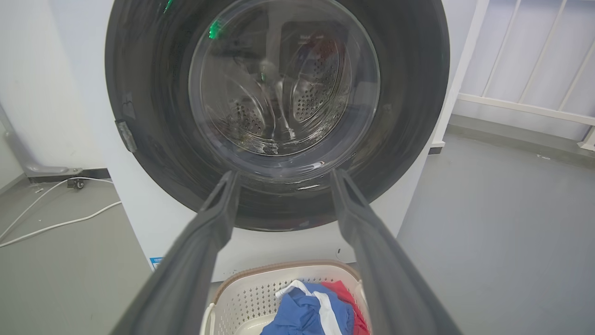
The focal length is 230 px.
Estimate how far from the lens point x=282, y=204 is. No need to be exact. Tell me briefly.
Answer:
432 mm from the camera.
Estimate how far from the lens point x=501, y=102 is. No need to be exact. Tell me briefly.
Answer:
1520 mm from the camera.
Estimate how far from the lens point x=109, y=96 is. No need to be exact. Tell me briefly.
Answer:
299 mm from the camera.
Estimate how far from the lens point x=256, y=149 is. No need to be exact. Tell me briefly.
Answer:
447 mm from the camera.
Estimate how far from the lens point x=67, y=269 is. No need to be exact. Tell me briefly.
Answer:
617 mm from the camera.
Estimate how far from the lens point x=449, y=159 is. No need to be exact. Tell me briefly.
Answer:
1224 mm from the camera.
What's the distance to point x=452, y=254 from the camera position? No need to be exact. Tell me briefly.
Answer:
699 mm.
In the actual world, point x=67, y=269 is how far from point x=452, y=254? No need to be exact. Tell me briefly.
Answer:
Around 1148 mm, point to point.
